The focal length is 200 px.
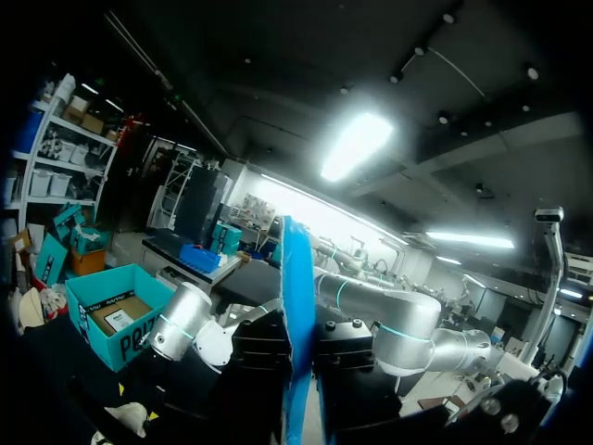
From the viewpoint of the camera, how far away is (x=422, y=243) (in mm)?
4897

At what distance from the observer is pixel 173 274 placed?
53.07 inches

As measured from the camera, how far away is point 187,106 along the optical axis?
229.3cm

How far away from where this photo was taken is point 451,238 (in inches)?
111.14

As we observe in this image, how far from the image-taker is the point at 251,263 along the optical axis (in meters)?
2.048

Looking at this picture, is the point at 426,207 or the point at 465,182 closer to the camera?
the point at 465,182

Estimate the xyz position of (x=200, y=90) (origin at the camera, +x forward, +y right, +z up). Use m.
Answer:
(2.185, -1.710, 2.258)

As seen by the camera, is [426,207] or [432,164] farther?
[426,207]

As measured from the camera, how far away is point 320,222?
5.588 m

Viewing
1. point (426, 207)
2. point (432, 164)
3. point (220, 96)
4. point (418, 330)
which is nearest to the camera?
point (418, 330)

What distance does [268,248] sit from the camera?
5402 mm

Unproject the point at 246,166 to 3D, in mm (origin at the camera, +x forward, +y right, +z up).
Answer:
(5435, -1825, 1930)

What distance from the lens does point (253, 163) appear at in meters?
5.181

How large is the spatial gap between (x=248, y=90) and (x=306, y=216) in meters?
3.835

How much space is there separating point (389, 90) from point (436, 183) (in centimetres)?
159.1

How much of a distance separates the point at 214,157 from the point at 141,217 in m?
2.835

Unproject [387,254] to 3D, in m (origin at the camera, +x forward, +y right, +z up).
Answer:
(5.572, 2.447, -0.714)

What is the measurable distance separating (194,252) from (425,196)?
397.7cm

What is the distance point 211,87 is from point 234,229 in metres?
2.566

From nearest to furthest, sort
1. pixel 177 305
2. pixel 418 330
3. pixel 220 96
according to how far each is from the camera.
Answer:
pixel 418 330, pixel 177 305, pixel 220 96

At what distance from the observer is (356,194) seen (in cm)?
455.8

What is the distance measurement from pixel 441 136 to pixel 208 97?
11.733ft

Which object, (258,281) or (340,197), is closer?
(258,281)
